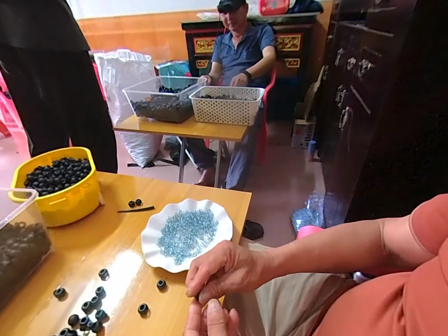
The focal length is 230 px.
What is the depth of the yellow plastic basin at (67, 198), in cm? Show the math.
Endpoints: (10, 186), (93, 161)
Real span ≈ 22.1 cm
Span in the image = sqrt((93 - 10)^2 + (186 - 161)^2) = 87 px
Depth = focal length * real span / span in the image = 230 * 22.1 / 87 = 58.4 cm
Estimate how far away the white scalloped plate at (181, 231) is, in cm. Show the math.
Endpoints: (145, 261), (223, 207)
Real span ≈ 20.5 cm
Span in the image = sqrt((223 - 145)^2 + (261 - 207)^2) = 95 px
Depth = focal length * real span / span in the image = 230 * 20.5 / 95 = 49.6 cm
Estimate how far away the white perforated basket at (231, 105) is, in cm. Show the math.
Endpoints: (191, 102), (262, 107)
Real span ≈ 32.7 cm
Span in the image = sqrt((262 - 191)^2 + (107 - 102)^2) = 71 px
Depth = focal length * real span / span in the image = 230 * 32.7 / 71 = 105.9 cm
